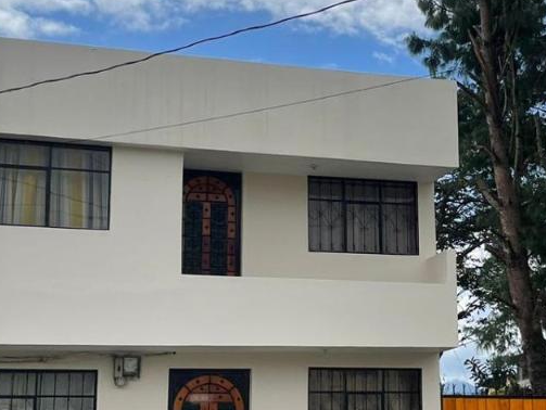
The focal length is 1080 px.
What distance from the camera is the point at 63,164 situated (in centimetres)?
1351

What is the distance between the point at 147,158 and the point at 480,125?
11.6 m

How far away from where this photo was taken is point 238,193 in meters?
14.7

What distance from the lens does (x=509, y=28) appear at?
21618 mm

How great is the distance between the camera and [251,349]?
44.5ft

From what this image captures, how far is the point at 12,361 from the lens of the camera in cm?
1313

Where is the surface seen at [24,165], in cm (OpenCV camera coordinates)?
(-296, -47, 1339)

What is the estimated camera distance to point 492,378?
83.0 feet

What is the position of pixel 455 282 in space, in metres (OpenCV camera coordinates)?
(2.39, 1.02, 13.94)

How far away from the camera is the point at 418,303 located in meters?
13.9

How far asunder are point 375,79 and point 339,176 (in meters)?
1.42

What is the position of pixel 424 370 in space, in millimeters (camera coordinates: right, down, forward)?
(2031, 2221, 14239)

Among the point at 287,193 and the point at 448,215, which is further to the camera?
the point at 448,215

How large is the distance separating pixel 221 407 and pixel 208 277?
173 cm

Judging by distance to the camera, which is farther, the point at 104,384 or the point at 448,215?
the point at 448,215

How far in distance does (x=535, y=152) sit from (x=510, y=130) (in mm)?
969

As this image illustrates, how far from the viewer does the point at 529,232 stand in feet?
71.5

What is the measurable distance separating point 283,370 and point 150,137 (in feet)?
11.2

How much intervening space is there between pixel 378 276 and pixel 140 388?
3600 millimetres

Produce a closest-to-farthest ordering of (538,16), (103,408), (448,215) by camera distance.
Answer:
(103,408)
(538,16)
(448,215)

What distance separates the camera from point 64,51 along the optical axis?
13.7 m

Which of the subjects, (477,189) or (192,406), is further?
(477,189)

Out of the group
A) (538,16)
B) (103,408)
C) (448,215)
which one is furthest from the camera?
(448,215)
